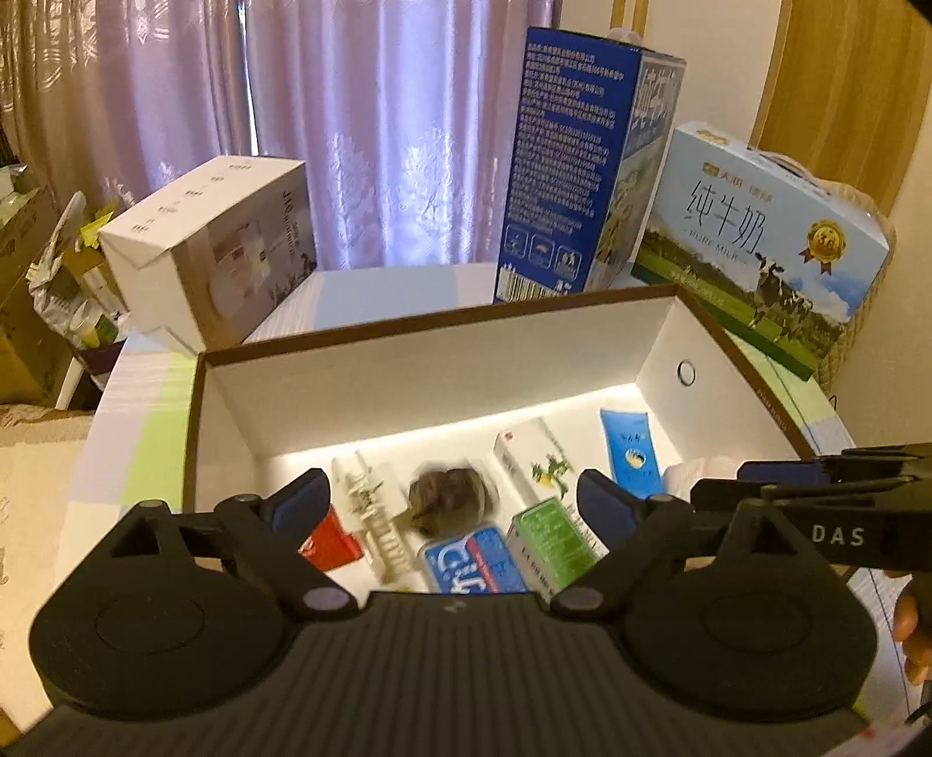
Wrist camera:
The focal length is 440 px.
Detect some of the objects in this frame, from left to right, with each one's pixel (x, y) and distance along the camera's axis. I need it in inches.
white box: [200, 262]; 11.9 in
red packet: [328, 547]; 9.9 in
purple curtain: [401, 114]; 43.0 in
white open box: [409, 393]; 11.8 in
dark brown round object: [444, 503]; 10.3 in
blue rectangular packet: [479, 561]; 9.5 in
white box: [540, 470]; 11.5 in
green box: [549, 553]; 8.8 in
blue milk carton box: [595, 117]; 10.6 in
blue rectangular packet: [634, 466]; 12.4 in
blue milk carton box: [784, 264]; 14.3 in

